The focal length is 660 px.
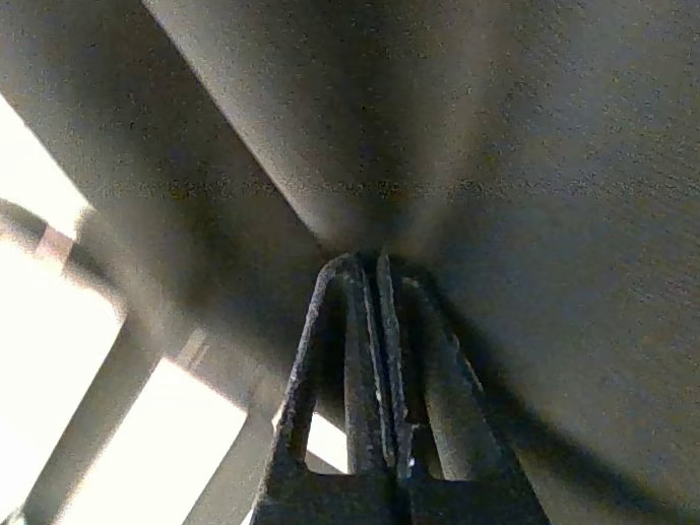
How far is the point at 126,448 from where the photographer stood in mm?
320

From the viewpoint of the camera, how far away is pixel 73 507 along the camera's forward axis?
332 millimetres

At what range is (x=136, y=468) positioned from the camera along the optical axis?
322 millimetres

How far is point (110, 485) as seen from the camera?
12.83 inches

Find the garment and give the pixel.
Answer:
[625, 183]

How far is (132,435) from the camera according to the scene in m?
0.32

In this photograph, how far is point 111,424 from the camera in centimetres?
31.9
